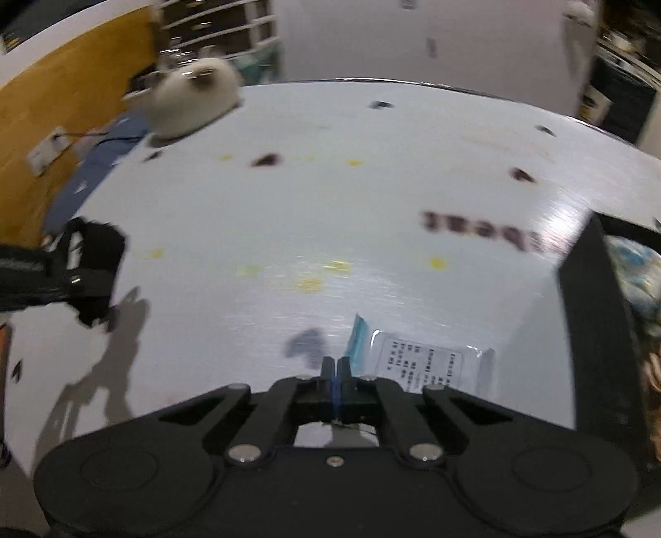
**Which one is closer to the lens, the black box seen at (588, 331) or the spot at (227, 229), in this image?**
The black box seen at (588, 331)

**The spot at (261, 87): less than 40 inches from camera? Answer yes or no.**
Yes

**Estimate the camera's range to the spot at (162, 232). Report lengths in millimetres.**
294 millimetres

